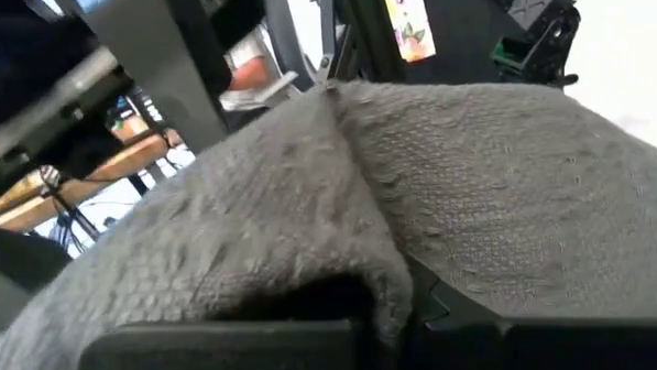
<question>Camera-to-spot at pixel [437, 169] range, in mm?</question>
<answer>110</answer>
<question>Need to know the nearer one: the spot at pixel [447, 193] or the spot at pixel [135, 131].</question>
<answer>spot at pixel [447, 193]</answer>
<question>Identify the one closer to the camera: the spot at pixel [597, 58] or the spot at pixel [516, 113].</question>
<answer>spot at pixel [516, 113]</answer>
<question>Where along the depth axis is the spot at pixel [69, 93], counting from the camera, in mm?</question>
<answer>124</answer>
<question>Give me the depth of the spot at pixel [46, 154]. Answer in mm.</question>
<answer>128</answer>
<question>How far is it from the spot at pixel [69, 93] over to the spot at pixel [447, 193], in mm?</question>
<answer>132</answer>
